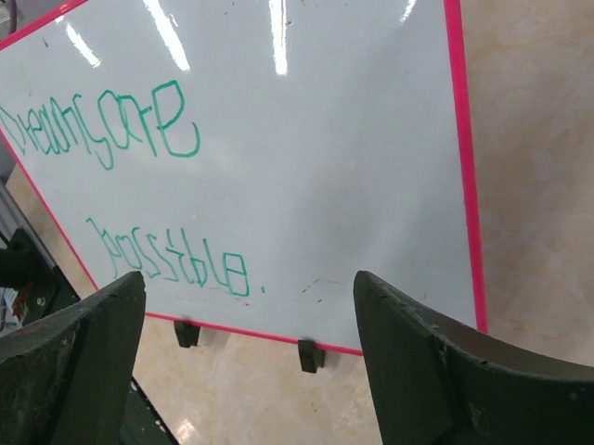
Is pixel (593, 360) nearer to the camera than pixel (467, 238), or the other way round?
pixel (467, 238)

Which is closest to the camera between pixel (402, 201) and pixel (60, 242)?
pixel (402, 201)

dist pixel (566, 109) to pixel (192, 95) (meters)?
0.280

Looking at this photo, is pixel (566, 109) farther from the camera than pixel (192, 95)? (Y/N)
Y

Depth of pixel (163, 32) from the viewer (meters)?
0.240

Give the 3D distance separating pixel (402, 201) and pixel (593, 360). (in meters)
0.176

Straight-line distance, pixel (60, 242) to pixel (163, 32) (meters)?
0.510

